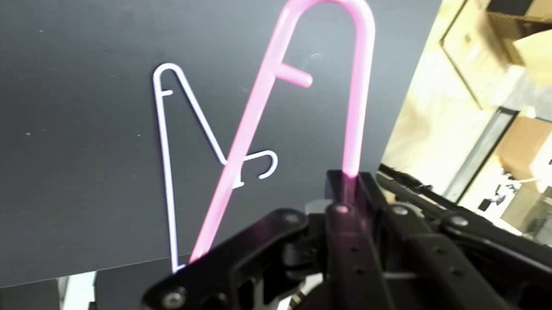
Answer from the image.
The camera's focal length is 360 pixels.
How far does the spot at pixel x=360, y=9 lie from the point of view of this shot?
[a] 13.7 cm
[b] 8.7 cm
a

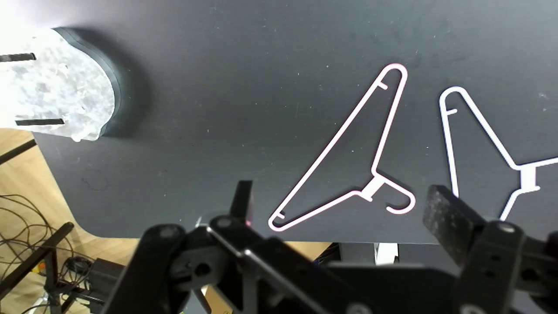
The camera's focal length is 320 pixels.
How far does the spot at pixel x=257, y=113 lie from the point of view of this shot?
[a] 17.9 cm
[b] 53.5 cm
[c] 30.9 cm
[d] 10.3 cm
b

